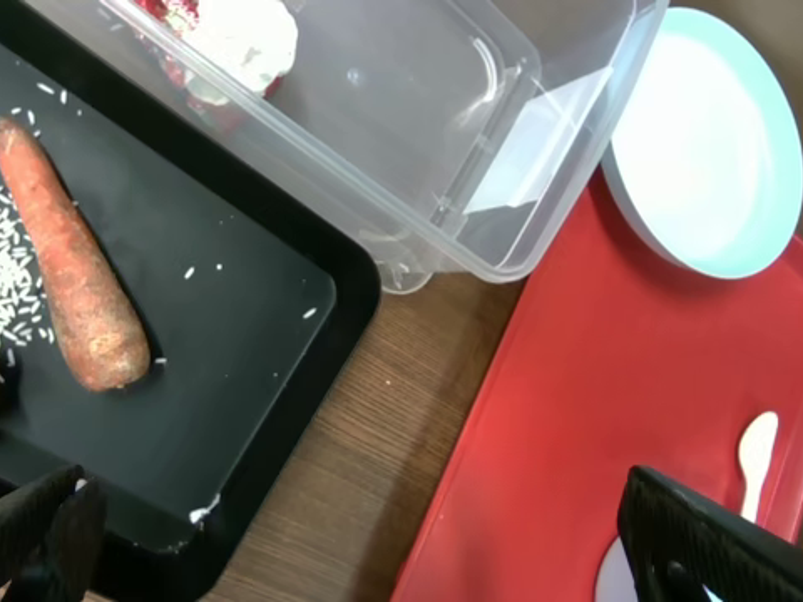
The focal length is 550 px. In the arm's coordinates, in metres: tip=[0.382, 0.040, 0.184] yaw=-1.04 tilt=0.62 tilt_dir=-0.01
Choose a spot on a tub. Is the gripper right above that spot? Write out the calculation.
Tub: at (494, 153)
Spot straight below the gripper: (227, 390)
Error right in the image ~ 0.148 m
Error up in the image ~ 0.135 m
Image right, in the arm's axes = (cos(yaw), sin(yaw)) = (cos(-1.04), sin(-1.04)) = (0.506, -0.862)
Image up, in the arm's axes = (-sin(yaw), cos(yaw)) = (0.862, 0.506)
Move = error right * image right + error up * image up = 0.148 * (0.506, -0.862) + 0.135 * (0.862, 0.506) = (0.191, -0.059) m
Goal = tip + move = (0.382, 0.040) + (0.191, -0.059) = (0.573, -0.019) m
Distance to move = sqrt(0.191**2 + (-0.059)**2) = 0.200 m
Lined up (within 0.02 m)? 0.200 >= 0.02, so no
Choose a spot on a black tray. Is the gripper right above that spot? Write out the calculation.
Black tray: at (245, 353)
Spot straight below the gripper: (227, 390)
Error right in the image ~ 0.009 m
Error up in the image ~ 0.018 m
Image right, in the arm's axes = (cos(yaw), sin(yaw)) = (cos(-1.04), sin(-1.04)) = (0.506, -0.862)
Image up, in the arm's axes = (-sin(yaw), cos(yaw)) = (0.862, 0.506)
Move = error right * image right + error up * image up = 0.009 * (0.506, -0.862) + 0.018 * (0.862, 0.506) = (0.020, 0.001) m
Goal = tip + move = (0.382, 0.040) + (0.020, 0.001) = (0.402, 0.041) m
Distance to move = sqrt(0.020**2 + 0.001**2) = 0.02002 m
Lined up (within 0.02 m)? 0.02002 >= 0.02, so no
